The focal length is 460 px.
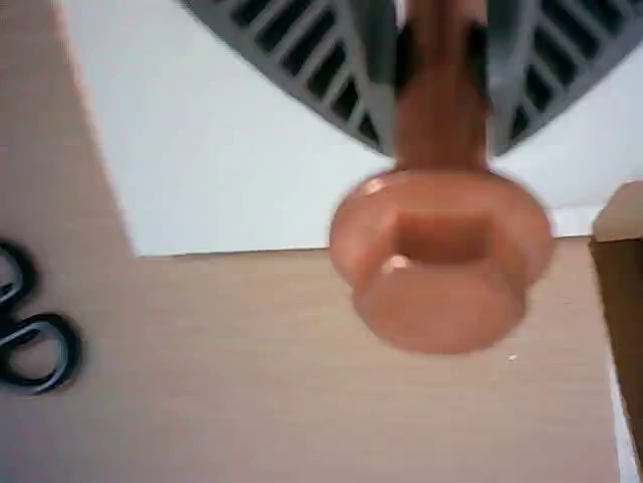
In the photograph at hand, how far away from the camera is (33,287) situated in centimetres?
25.0

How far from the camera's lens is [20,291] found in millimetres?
247

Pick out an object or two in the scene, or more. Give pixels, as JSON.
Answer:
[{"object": "copper-coloured flanged bolt", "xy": [439, 253]}]
